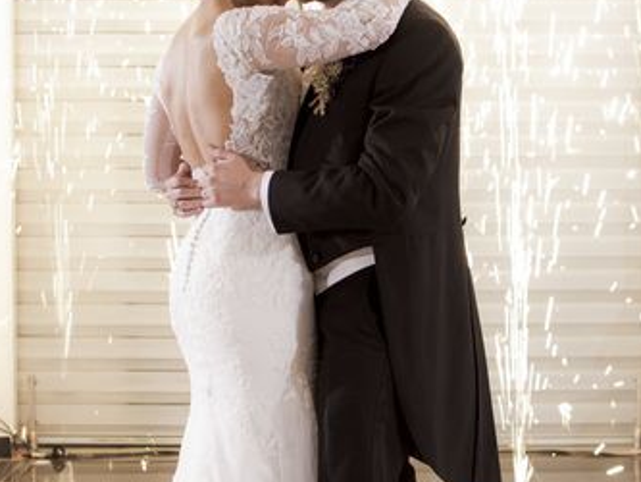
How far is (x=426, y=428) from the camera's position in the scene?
2502 millimetres

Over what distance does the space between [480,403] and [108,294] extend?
9.66 feet

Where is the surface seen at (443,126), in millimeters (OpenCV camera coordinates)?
(185, -172, 2452)

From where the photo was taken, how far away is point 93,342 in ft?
17.7

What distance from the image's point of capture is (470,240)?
5375 millimetres

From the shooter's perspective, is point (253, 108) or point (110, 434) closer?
point (253, 108)

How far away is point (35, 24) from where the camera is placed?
5.35 m

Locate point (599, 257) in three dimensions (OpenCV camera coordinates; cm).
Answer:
(92, 5, 537)

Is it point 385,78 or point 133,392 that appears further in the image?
point 133,392

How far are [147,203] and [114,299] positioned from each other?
1.10 ft

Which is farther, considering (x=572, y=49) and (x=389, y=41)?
(x=572, y=49)

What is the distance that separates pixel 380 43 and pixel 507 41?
298cm

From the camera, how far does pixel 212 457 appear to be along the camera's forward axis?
2.61 meters

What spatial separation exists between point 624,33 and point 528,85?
1.17ft

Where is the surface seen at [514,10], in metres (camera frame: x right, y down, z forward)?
(0.64, -0.75, 5.33)

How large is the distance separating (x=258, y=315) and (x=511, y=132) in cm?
290

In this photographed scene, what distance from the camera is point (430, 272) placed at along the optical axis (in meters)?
2.50

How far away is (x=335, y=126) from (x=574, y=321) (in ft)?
9.92

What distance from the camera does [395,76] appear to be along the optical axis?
2433 millimetres

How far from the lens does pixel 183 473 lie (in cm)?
268

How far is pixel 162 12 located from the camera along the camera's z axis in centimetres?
533
